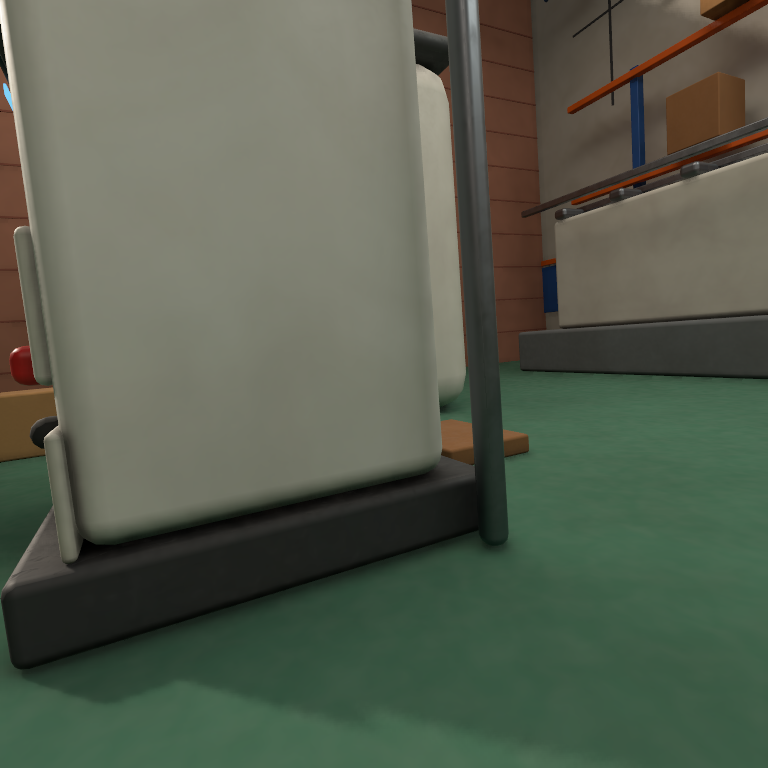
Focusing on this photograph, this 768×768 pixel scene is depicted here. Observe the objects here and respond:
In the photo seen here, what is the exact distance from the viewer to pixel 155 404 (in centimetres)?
68.0

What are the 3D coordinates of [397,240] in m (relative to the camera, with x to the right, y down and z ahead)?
(0.024, -0.251, 0.840)

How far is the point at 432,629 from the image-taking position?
63.8cm

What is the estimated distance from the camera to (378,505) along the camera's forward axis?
2.712 feet

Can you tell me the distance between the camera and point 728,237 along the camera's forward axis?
286.8cm

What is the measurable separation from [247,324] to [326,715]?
0.52 meters

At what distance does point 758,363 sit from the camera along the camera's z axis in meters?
2.65

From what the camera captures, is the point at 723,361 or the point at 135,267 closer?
the point at 135,267

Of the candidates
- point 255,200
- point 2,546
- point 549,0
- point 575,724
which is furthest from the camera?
point 549,0

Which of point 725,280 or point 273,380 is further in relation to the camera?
point 725,280

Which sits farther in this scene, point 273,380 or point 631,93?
point 631,93

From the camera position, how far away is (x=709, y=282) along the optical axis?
9.811ft

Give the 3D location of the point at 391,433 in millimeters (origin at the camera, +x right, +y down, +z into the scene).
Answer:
(13, 88, 853)

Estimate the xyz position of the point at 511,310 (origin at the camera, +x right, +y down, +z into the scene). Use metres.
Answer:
(1.521, -0.877, 5.735)

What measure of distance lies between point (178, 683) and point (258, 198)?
2.165 feet

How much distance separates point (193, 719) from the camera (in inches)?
20.26

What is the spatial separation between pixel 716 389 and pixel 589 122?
393.0 cm

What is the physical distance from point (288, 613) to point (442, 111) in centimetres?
230.7

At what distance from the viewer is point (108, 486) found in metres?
0.66

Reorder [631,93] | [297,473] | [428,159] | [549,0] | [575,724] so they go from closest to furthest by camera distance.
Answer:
[575,724] → [297,473] → [428,159] → [631,93] → [549,0]

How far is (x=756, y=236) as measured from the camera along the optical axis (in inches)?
107.87

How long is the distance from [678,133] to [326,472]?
4398 mm

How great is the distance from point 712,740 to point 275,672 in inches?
17.84
